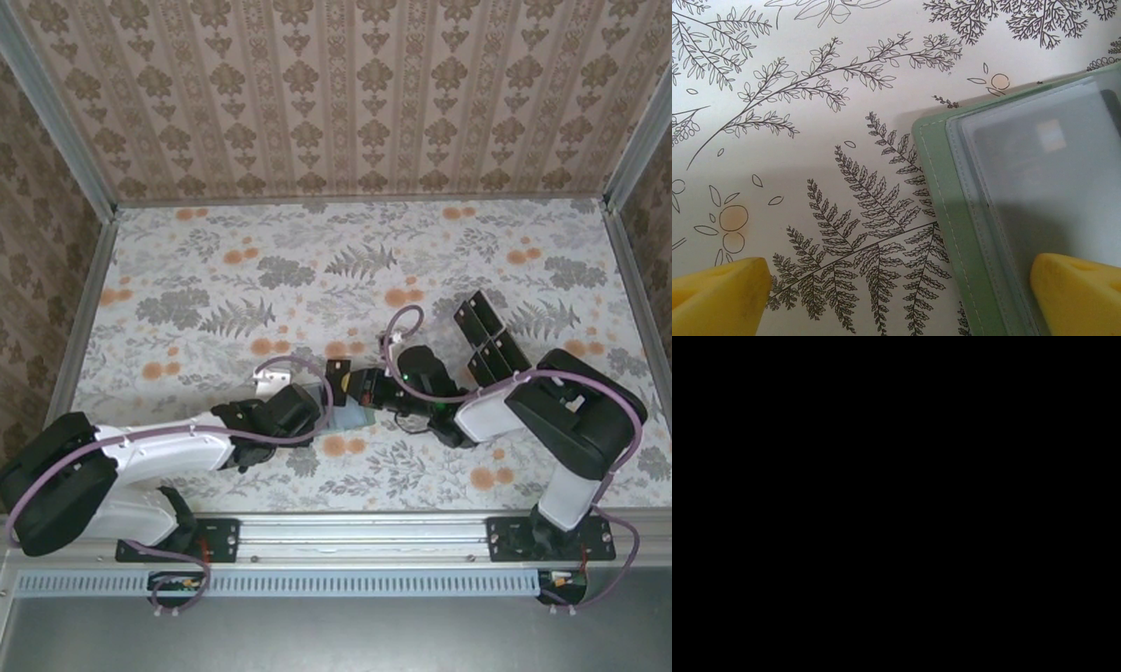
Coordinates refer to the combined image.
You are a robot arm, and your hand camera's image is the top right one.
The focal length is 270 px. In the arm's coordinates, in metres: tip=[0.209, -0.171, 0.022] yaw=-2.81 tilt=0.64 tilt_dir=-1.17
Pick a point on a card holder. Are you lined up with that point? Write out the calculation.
Card holder: at (1036, 182)
Where the gripper would land if lowered straight down: (905, 263)
Offset right in the picture ≈ 0.048 m
Offset up in the picture ≈ 0.029 m
Picture right, in the arm's axes = (cos(yaw), sin(yaw)) = (cos(-2.81), sin(-2.81)) = (-0.946, -0.326)
Picture up, in the arm's axes = (-sin(yaw), cos(yaw)) = (0.326, -0.946)
Move = offset right × picture right + offset up × picture up = 0.048 × (-0.946, -0.326) + 0.029 × (0.326, -0.946) = (-0.036, -0.043) m
New position = tip + move = (0.209, -0.171) + (-0.036, -0.043) = (0.173, -0.214) m
Distance to move = √((-0.036)² + (-0.043)²) = 0.056 m
Lined up (within 0.02 m)? 0.056 ≥ 0.02, so no
